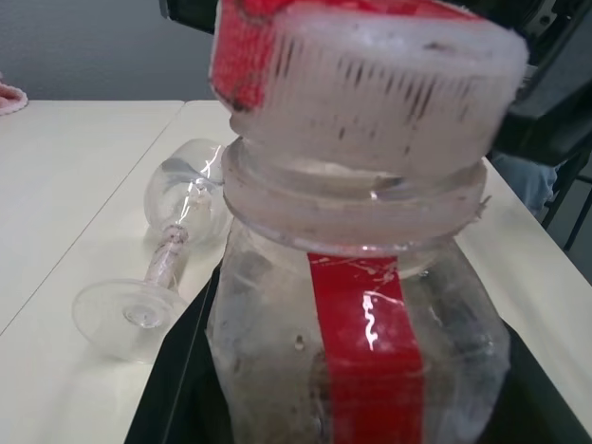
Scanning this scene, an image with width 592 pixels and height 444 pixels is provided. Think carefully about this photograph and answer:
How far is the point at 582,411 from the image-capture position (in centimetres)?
19.9

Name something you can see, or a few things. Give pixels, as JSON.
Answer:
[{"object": "wine glass", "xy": [163, 262]}]

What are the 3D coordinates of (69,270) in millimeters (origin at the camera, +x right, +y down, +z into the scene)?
(-179, 39, 292)

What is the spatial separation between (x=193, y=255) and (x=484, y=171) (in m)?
0.259

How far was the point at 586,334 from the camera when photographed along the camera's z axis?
0.783 ft

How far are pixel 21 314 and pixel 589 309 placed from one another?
15.48 inches

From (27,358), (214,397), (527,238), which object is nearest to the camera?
(214,397)

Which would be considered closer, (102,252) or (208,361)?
(208,361)

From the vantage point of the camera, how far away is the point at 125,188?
1.279 feet

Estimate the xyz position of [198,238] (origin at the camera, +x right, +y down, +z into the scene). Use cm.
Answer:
(-7.6, 1.3, 29.2)

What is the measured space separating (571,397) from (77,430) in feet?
0.884

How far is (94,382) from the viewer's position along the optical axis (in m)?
0.215

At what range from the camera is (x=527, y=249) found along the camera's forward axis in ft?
1.000

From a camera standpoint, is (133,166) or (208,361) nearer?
(208,361)

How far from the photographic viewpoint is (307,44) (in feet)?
0.214

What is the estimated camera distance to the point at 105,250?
0.309 meters

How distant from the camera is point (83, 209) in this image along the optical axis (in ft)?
1.185

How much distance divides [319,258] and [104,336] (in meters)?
0.211
